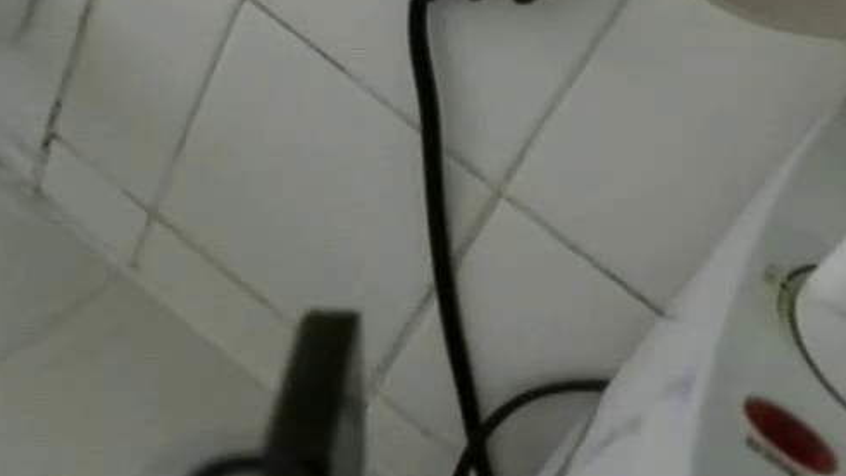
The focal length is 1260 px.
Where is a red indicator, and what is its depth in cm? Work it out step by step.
Position in the image: (790, 438)
Edge pixels: (746, 402), (834, 471)
Size in the image = √((834 − 746)² + (471 − 402)²) = 112 px
Actual size ≈ 1.7 cm
Depth = focal length × actual size ÷ size in the image = 1260 × 1.7 ÷ 112 = 19.1 cm
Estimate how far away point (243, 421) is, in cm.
49.1
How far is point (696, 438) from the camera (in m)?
0.192
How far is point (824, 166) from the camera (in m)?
0.270
